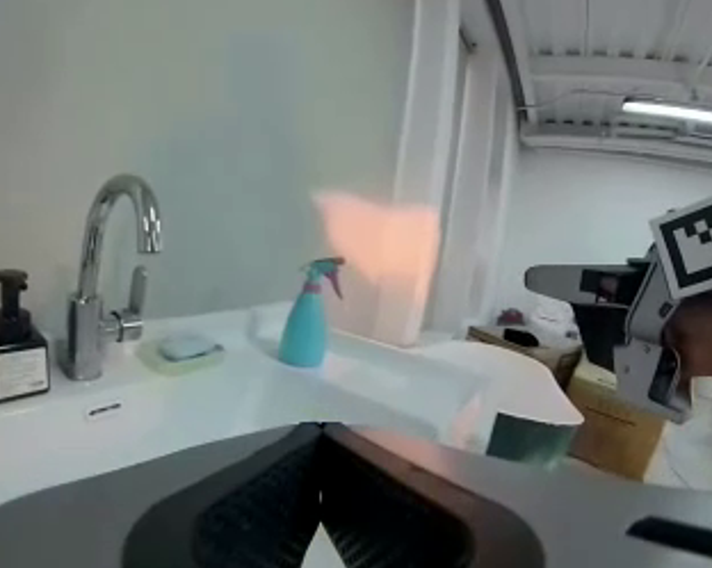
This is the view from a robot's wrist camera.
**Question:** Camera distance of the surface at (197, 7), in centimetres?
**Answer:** It's about 54.9 centimetres away.

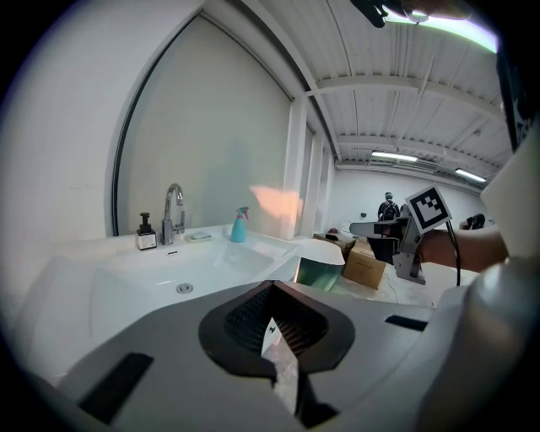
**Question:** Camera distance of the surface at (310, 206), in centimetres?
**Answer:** It's about 255.3 centimetres away.

